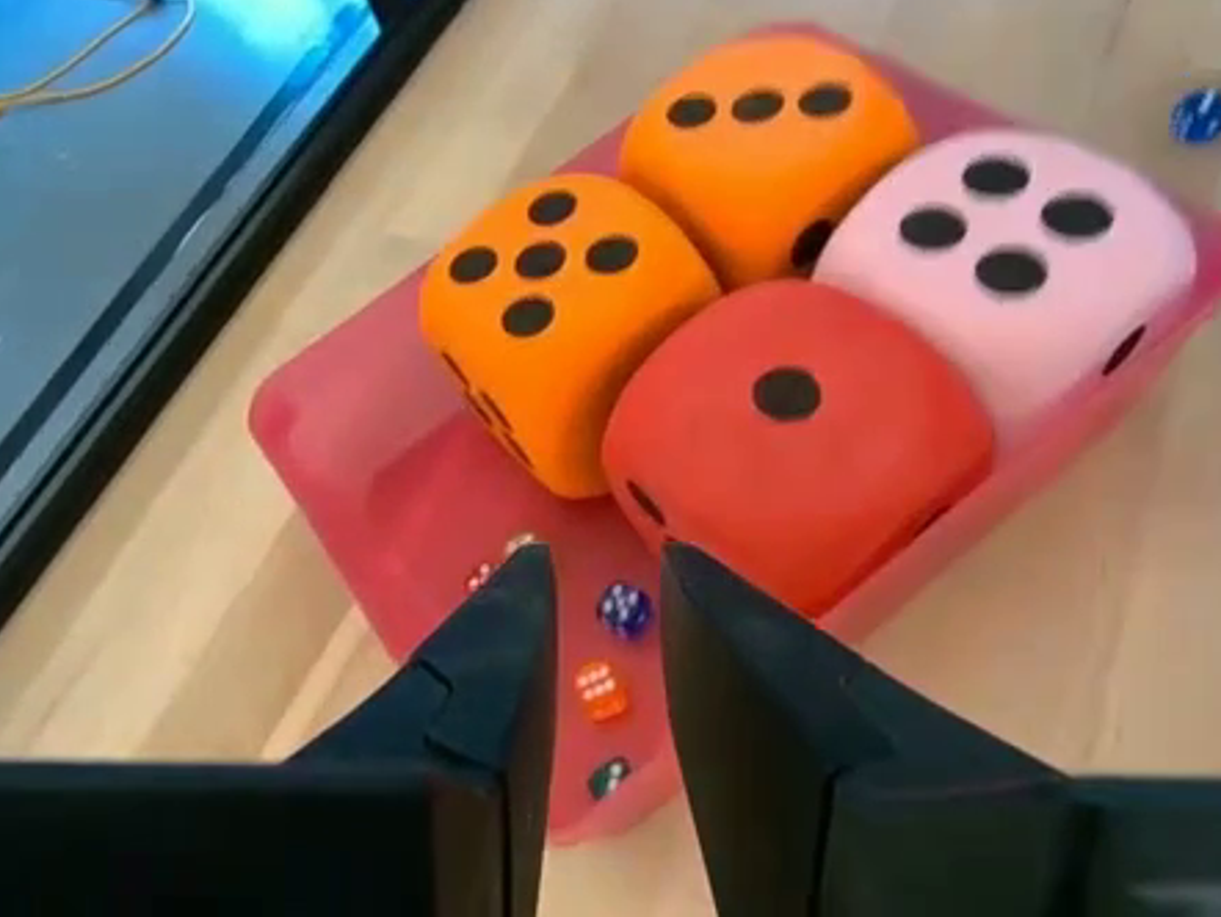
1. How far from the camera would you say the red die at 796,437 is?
225 mm
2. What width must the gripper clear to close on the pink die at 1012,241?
84 mm
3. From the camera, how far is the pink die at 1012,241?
245 mm
